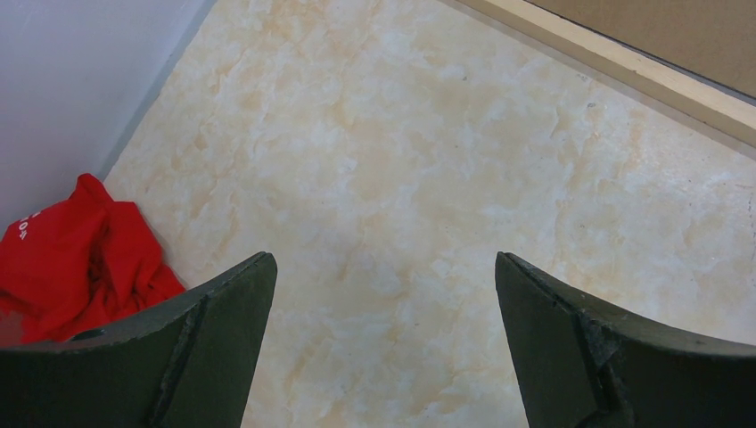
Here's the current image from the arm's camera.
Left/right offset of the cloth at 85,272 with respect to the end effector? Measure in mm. Just about 293 mm to the left.
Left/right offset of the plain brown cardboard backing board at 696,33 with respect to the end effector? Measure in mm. Just about 249 mm to the right.
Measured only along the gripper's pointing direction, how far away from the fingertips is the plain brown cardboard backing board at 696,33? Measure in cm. Something like 22.6 cm.
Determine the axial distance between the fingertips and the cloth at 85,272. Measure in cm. 11.5 cm or so.
